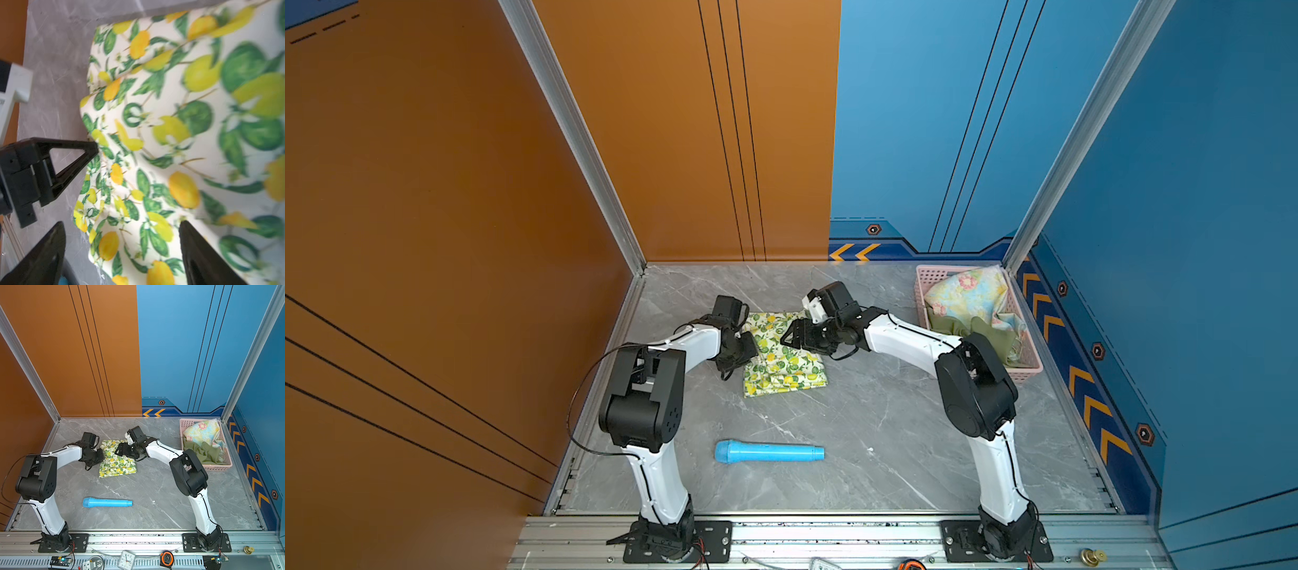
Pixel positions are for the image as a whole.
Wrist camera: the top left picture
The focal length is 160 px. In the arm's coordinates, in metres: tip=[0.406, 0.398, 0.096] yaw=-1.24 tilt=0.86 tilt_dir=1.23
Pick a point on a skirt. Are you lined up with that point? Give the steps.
Skirt: at (195, 135)
Spot straight below the gripper: (160, 205)
Gap right in the image ≈ 0.031 m
Gap up in the image ≈ 0.052 m
Image right, in the arm's axes = (cos(yaw), sin(yaw)) = (cos(-1.24), sin(-1.24)) = (0.325, -0.946)
Image up, in the arm's axes = (-sin(yaw), cos(yaw)) = (0.946, 0.325)
Move = gap right × image right + gap up × image up = 0.031 × (0.325, -0.946) + 0.052 × (0.946, 0.325) = (0.059, -0.012) m
Goal = tip + move = (0.406, 0.398) + (0.059, -0.012) = (0.465, 0.386) m
Distance to move = √(0.059² + (-0.012)²) = 0.060 m
Lined up (within 0.02 m)? 0.060 ≥ 0.02, so no
